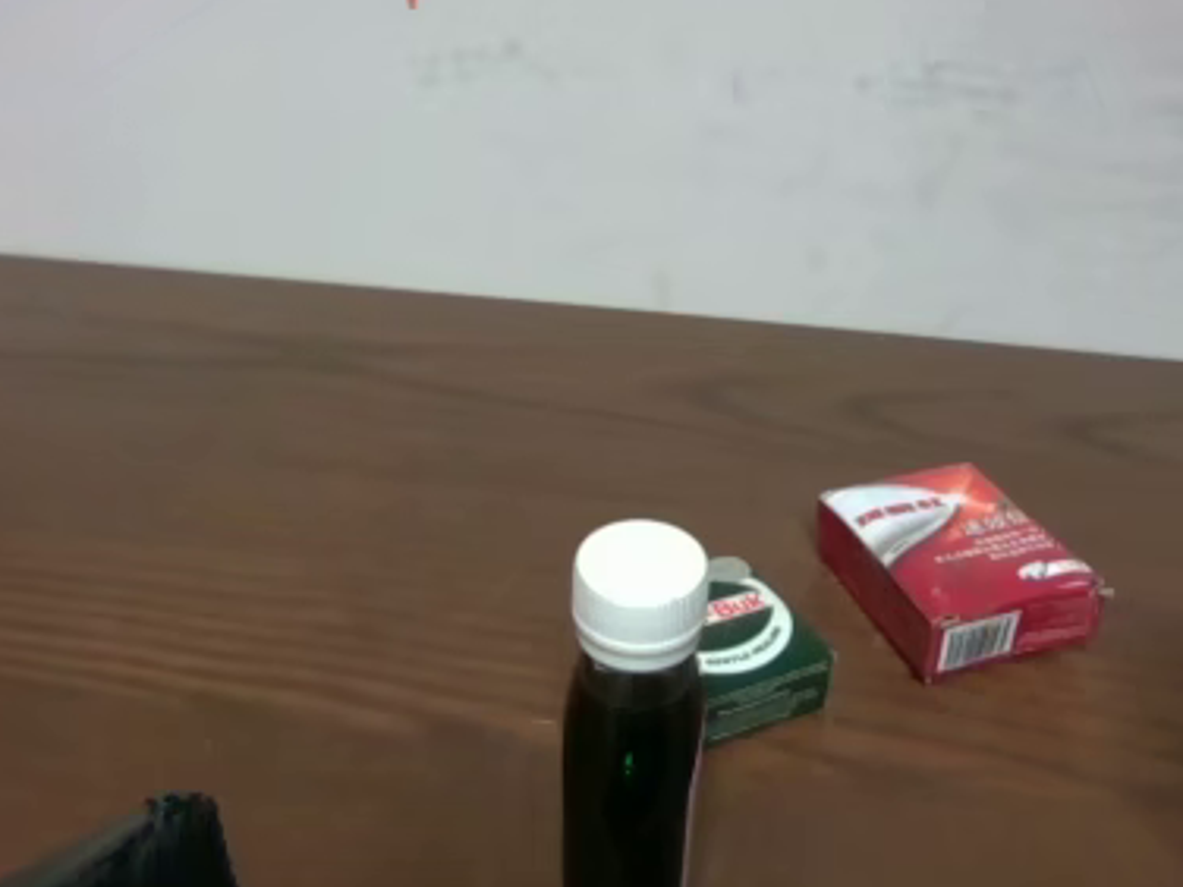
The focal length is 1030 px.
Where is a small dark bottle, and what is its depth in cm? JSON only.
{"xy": [637, 574], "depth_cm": 21.5}
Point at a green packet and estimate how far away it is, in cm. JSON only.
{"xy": [762, 652], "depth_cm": 32.4}
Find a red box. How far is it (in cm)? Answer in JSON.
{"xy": [973, 586], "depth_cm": 35.2}
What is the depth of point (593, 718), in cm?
22.3
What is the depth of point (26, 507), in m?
0.411
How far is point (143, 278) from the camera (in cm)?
61.5
